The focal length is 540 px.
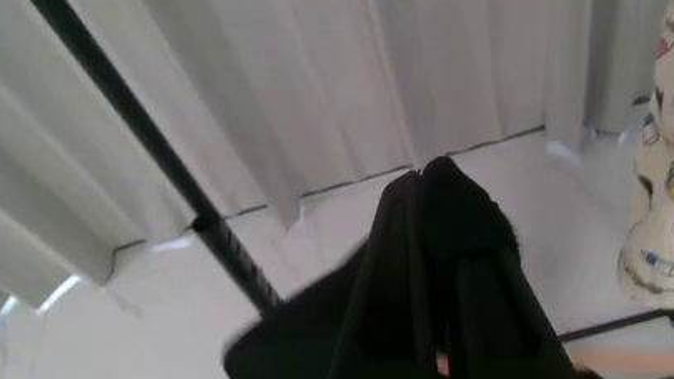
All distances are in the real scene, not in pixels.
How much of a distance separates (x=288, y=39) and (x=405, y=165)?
51.9cm

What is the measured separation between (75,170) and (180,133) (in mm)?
283

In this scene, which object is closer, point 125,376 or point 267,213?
point 125,376

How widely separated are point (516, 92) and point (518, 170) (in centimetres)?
21.5

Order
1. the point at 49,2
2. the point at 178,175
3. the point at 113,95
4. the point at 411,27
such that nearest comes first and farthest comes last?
the point at 49,2 < the point at 113,95 < the point at 178,175 < the point at 411,27

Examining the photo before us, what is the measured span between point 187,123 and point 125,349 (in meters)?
0.608

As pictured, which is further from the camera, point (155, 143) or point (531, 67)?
point (531, 67)

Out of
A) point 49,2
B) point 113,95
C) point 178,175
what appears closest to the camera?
point 49,2

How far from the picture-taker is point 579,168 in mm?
1422

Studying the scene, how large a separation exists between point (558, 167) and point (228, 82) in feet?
2.923

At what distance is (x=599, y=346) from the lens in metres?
1.101

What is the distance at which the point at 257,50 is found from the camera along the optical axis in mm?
1279

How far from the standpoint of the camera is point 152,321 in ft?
4.813

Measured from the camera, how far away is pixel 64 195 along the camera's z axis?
1.460m

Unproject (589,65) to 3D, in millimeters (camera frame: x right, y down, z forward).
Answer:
(659, -323, 1365)

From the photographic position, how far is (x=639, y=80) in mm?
1394

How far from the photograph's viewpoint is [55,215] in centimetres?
144.0

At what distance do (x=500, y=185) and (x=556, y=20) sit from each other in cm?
44.2

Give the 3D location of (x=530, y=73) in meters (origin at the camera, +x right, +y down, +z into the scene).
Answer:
(0.520, -0.311, 1.425)

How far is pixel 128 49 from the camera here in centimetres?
118.7

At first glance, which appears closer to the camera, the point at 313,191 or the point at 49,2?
the point at 49,2

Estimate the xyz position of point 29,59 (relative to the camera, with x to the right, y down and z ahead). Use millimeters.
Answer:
(-640, -272, 1186)

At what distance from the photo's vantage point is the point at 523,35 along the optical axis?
1346 mm
